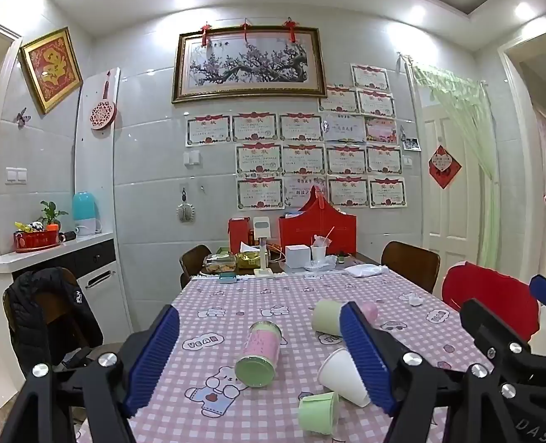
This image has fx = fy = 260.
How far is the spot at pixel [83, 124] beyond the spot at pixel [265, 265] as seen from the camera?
1.1 feet

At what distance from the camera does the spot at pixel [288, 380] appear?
1.3 feet

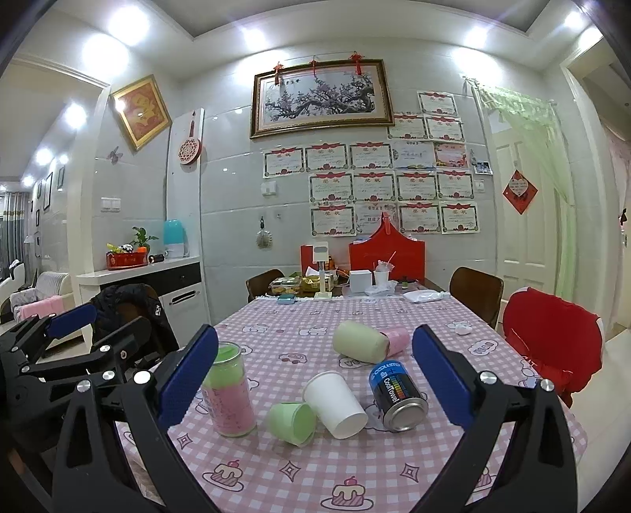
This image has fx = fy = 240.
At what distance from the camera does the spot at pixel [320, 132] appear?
4.8 feet

